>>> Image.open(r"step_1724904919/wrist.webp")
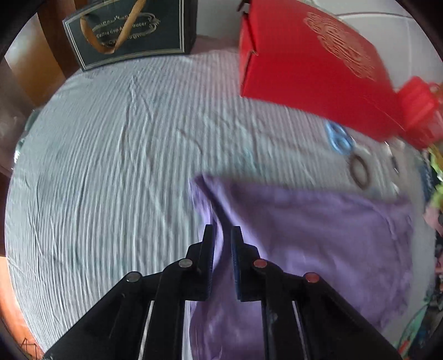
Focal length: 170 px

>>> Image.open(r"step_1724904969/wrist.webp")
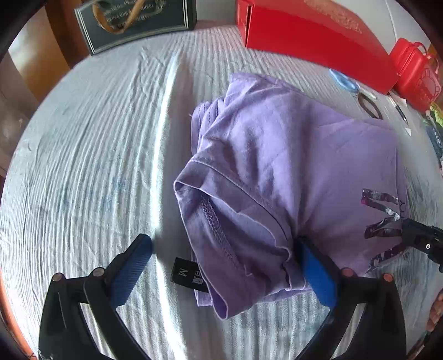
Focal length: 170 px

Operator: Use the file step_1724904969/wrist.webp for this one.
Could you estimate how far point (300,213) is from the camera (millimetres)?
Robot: 102 millimeters.
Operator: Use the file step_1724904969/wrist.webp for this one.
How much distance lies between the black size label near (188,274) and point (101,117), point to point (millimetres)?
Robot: 199 millimeters.
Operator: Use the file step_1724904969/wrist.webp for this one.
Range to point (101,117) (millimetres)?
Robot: 160 millimeters.
